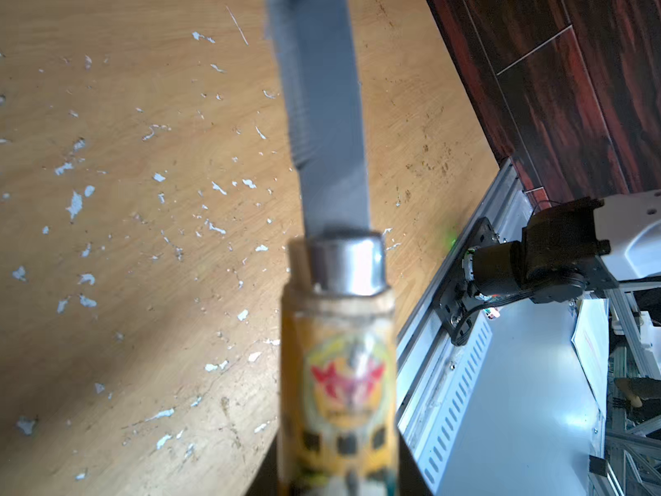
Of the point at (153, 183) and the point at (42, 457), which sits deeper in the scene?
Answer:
The point at (153, 183) is more distant.
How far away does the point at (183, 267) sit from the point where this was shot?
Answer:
I'd estimate 7.3 inches.
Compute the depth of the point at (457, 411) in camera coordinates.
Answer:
Maybe 12.7 inches.
